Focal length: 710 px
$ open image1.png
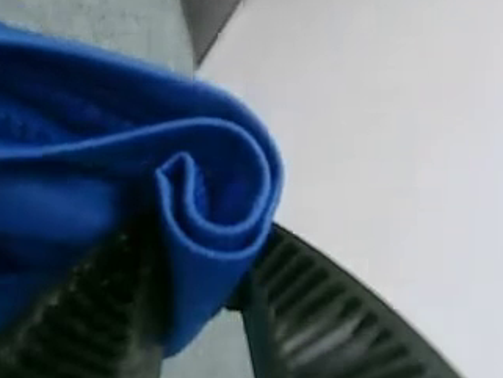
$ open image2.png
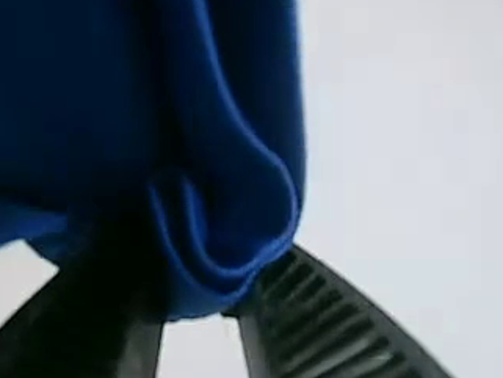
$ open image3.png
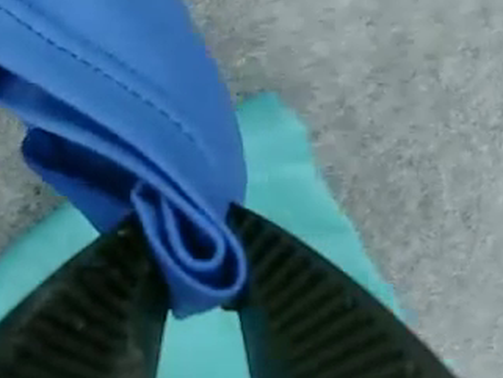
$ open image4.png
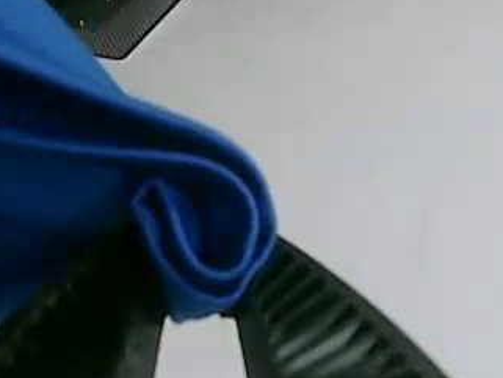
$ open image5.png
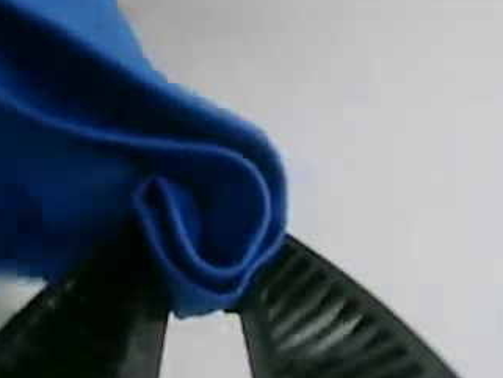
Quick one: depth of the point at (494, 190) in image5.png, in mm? I'd say 802mm.
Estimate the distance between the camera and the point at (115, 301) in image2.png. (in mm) Close to 111mm.
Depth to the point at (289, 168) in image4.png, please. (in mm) The camera is 857mm from the point at (289, 168) in image4.png.
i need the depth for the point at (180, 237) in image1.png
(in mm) Its depth is about 120mm.
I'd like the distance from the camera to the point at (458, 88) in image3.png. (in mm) Roughly 352mm from the viewpoint.
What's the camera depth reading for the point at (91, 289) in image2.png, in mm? 115mm, roughly.
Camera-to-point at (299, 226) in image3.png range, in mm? I'd estimate 318mm.
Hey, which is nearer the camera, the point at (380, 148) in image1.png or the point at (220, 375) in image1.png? That would be the point at (220, 375) in image1.png.
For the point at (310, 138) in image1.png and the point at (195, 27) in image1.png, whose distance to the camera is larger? That would be the point at (195, 27) in image1.png.
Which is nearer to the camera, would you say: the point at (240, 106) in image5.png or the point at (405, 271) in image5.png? The point at (405, 271) in image5.png is the nearer one.
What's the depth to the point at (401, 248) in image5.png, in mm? I'd say 772mm.
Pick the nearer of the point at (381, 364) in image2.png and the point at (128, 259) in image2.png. It's the point at (381, 364) in image2.png.
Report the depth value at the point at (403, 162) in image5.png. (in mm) Roughly 864mm.
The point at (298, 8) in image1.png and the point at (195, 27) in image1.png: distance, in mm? Just about 211mm.
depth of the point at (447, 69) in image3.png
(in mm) The camera is 345mm from the point at (447, 69) in image3.png.
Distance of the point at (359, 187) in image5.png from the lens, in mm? Roughly 852mm.
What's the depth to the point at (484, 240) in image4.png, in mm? 723mm or so.
